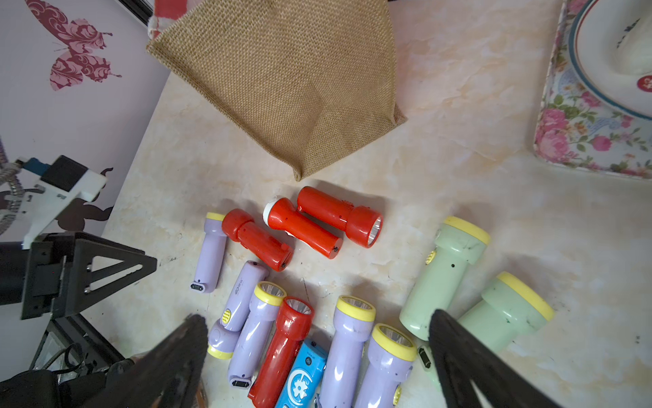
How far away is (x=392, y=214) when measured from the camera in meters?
0.310

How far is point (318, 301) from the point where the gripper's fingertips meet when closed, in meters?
0.239

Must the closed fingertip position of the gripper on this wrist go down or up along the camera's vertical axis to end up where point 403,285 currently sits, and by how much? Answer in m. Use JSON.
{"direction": "down", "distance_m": 0.052}

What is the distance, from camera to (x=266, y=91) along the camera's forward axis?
0.756 feet

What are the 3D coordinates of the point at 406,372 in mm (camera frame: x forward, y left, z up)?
(226, -88, -162)

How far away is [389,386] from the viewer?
23.1cm

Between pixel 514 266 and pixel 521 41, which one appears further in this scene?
pixel 521 41

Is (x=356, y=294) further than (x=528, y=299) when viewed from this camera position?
Yes

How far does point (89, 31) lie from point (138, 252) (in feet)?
2.034

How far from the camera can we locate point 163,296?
0.436m

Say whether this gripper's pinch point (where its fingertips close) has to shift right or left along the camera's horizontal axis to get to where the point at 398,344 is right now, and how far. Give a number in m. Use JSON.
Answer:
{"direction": "right", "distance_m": 0.081}

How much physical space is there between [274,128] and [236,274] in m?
0.243

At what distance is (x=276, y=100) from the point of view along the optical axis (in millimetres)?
242

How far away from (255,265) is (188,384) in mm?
269

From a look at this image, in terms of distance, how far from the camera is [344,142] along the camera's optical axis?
13.38 inches

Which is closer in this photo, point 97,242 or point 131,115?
point 97,242

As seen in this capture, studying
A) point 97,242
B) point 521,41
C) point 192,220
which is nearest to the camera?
point 97,242

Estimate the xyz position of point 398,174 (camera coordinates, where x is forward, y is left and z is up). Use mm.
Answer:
(321, -114, 29)

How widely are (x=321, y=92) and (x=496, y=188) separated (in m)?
0.232

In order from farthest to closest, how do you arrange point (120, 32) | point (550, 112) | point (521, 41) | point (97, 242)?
point (120, 32)
point (521, 41)
point (550, 112)
point (97, 242)

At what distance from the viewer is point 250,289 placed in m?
0.329

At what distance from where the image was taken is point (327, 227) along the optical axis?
339 mm

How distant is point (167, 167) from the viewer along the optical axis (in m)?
0.543

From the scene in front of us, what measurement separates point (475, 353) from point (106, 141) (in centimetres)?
84.3

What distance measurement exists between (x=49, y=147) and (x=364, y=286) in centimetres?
75.4

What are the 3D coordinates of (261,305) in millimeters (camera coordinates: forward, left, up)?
(304, 75, -136)

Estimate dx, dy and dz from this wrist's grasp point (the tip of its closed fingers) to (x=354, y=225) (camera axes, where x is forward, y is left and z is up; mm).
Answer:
(188, -45, 17)
